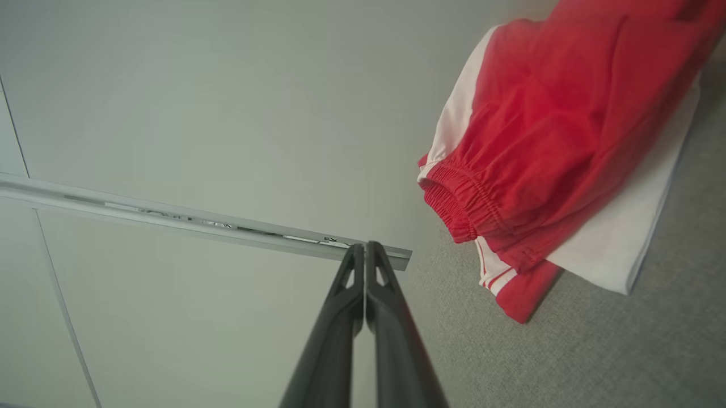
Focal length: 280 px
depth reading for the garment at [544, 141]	0.156 meters
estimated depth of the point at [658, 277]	0.123 meters
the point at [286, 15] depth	0.544 meters
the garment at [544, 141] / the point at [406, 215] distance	0.589 meters
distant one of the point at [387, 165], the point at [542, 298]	the point at [387, 165]
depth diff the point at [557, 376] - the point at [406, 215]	-0.589 meters
